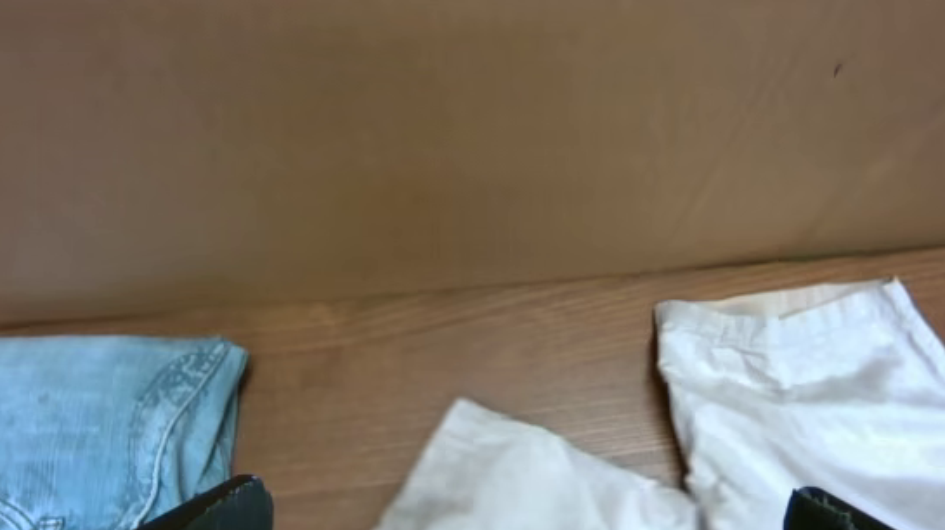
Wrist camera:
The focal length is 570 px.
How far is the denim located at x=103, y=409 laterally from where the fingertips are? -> Left by 30 centimeters.
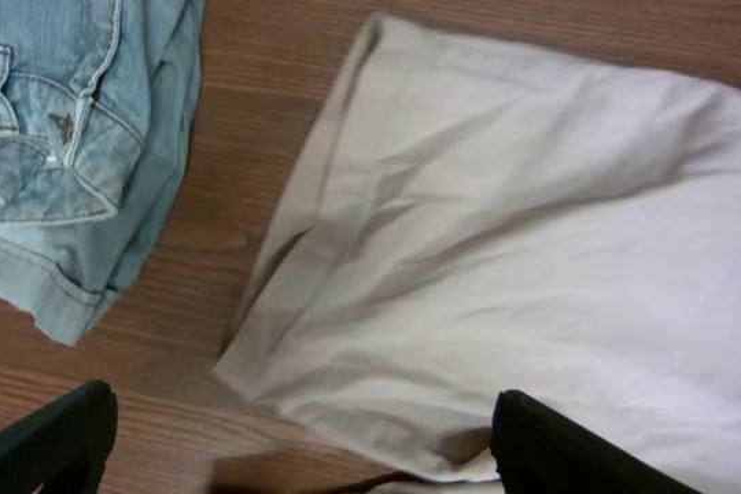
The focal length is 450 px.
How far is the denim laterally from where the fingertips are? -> Left by 16 centimeters.
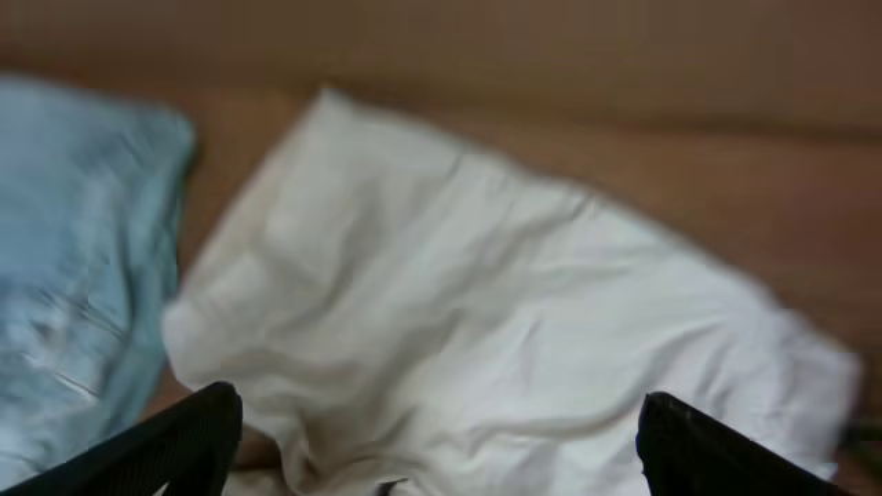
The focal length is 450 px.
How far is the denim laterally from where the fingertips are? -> Left by 23 centimeters.
